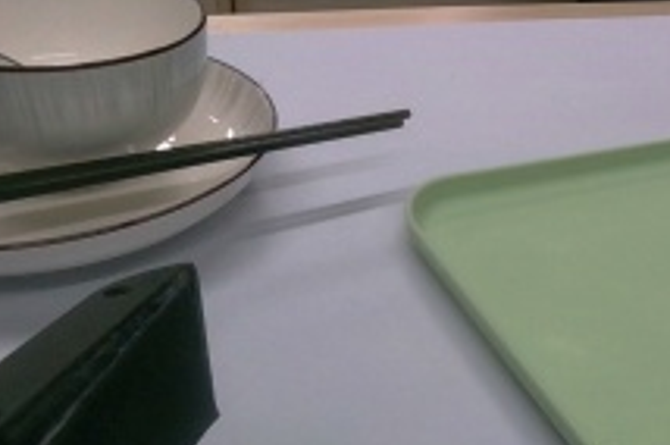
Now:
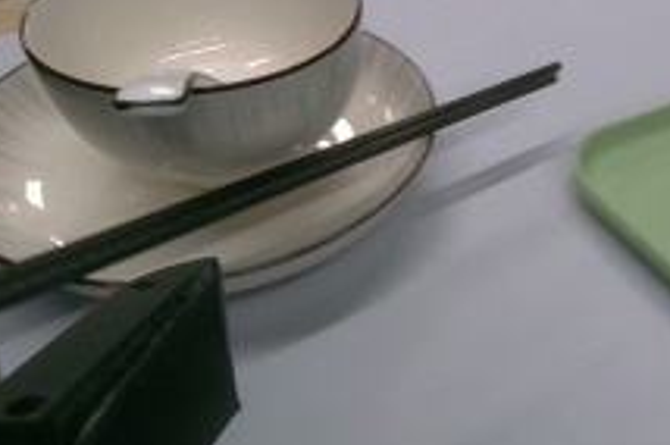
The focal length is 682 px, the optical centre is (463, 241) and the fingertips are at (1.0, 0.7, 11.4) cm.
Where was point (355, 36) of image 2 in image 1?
[193, 54]
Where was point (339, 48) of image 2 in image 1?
[159, 57]
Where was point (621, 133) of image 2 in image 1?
[465, 185]
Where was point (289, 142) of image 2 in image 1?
[109, 142]
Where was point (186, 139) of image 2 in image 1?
out of view
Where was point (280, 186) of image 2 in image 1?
[80, 178]
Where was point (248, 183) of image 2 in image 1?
[46, 171]
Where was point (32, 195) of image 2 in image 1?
out of view
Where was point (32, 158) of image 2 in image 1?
out of view
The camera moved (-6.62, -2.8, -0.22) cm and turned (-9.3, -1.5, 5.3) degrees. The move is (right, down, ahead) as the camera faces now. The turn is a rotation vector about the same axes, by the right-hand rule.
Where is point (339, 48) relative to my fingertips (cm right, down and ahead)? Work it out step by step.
Match in image 1: (159, 57)
Lens distortion: small
With the camera's turn undone = (159, 57) rotated by (9.3, 1.5, -5.3) degrees = (142, -35)
Parallax in x = 142 - 339 = -197 px
Pixels from centre = 142 - 463 = -321 px
Depth = (focal length * move right - pixels from centre * move ahead) / parallax = (682 * (-6.62) - (-321) * (-0.22)) / (-197) = (-4514.84 - 70.62) / (-197) = -4585.46 / (-197) = 23.3 cm
Right of the camera = (x - centre x) * depth / focal length = (339 - 463) * 23.3 / 682 = -4.2 cm
Down from the camera = (y - centre y) * depth / focal length = (48 - 241) * 23.3 / 682 = -6.6 cm
Offset = (right, down, depth) - fingertips = (-4.2, -6.6, 23.3) - (1.0, 0.7, 11.4) = (-5.2, -7.3, 11.9) cm
Between the fingers? no
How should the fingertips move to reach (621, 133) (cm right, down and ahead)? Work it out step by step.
Match in image 1: (465, 185)
Lens distortion: small
With the camera's turn undone = (465, 185) rotated by (9.3, 1.5, -5.3) degrees = (473, 70)
Parallax in x = 473 - 621 = -148 px
Pixels from centre = 473 - 463 = 10 px
Depth = (focal length * move right - pixels from centre * move ahead) / parallax = (682 * (-6.62) - 10 * (-0.22)) / (-148) = (-4514.84 - (-2.2)) / (-148) = -4512.64 / (-148) = 30.5 cm
Right of the camera = (x - centre x) * depth / focal length = (621 - 463) * 30.5 / 682 = 7.1 cm
Down from the camera = (y - centre y) * depth / focal length = (133 - 241) * 30.5 / 682 = -4.8 cm
Offset = (right, down, depth) - fingertips = (7.1, -4.8, 30.5) - (1.0, 0.7, 11.4) = (6.1, -5.5, 19.1) cm
Between the fingers? no
